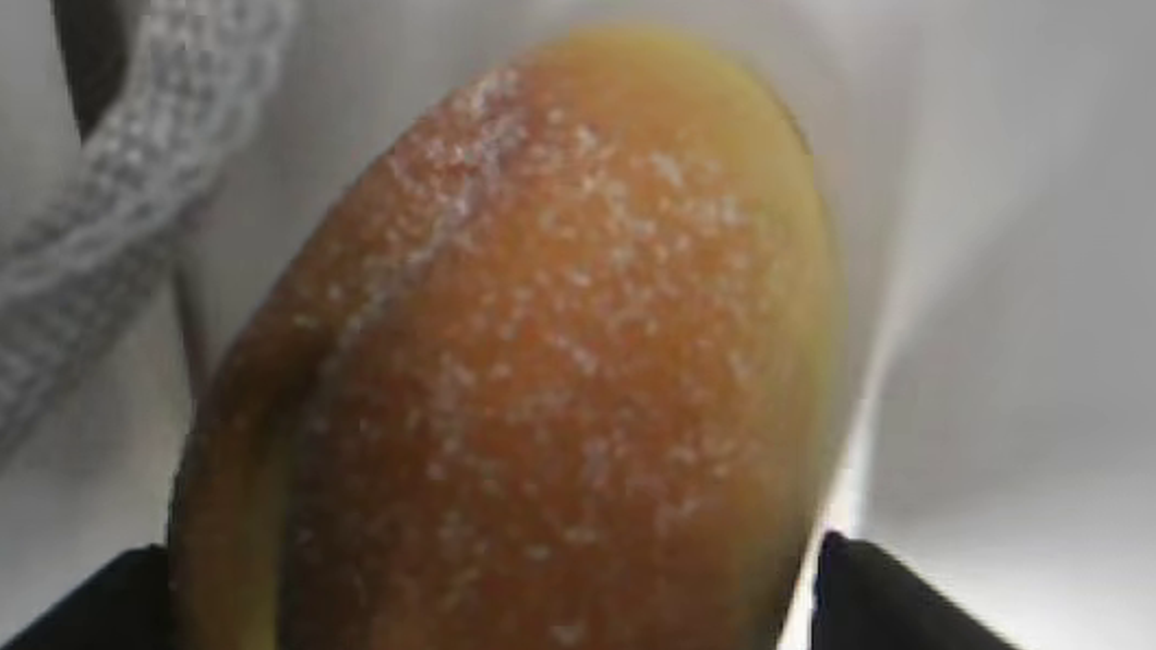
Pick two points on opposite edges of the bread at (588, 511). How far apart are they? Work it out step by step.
Actual size ≈ 6.3 cm
Endpoints: (213, 386), (794, 580)
Apparent size = √((794 − 213)² + (580 − 386)²) = 613 px
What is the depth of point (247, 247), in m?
0.174
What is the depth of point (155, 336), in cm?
17.7
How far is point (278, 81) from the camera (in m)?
0.161
